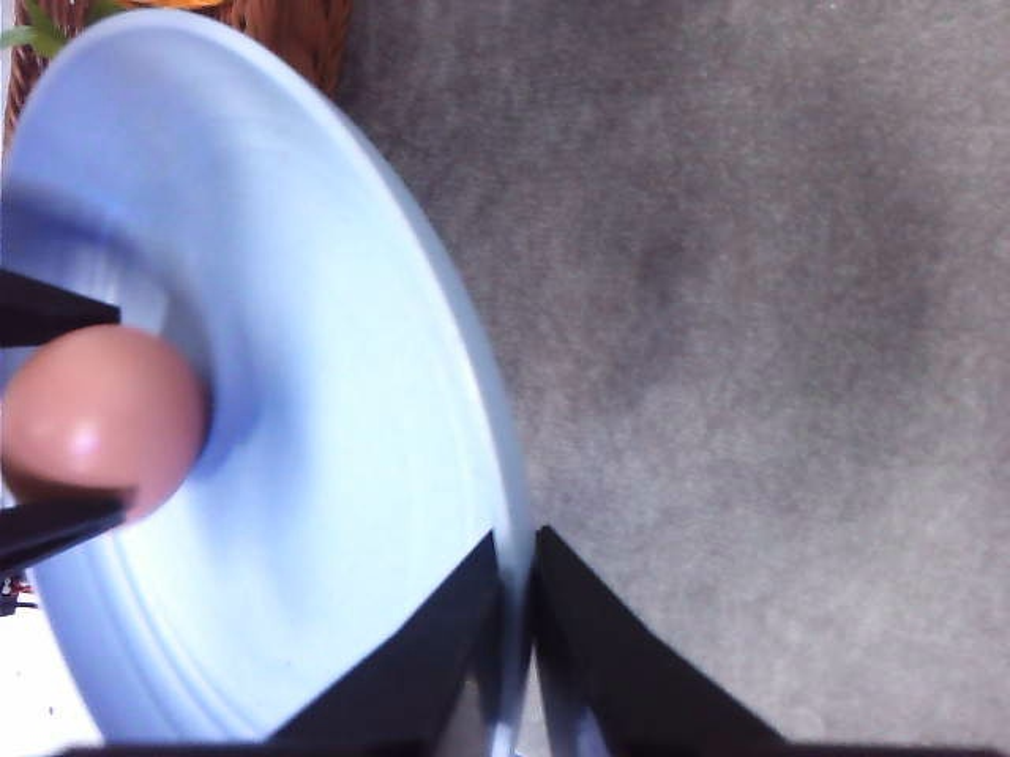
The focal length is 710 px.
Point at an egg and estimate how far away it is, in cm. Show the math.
Pixel: (103, 410)
Opposite edges: (90, 493), (119, 325)
Span in the image = sqrt((119 - 90)^2 + (493 - 325)^2) = 170 px
Real span: about 4.1 cm
Distance from the camera = focal length * real span / span in the image = 710 * 4.1 / 170 = 17.1 cm
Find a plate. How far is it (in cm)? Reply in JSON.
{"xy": [246, 229], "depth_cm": 16.1}
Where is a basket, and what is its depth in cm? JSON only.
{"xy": [303, 30], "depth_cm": 26.8}
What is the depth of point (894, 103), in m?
0.181
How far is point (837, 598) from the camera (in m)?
0.189
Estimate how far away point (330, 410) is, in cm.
15.9
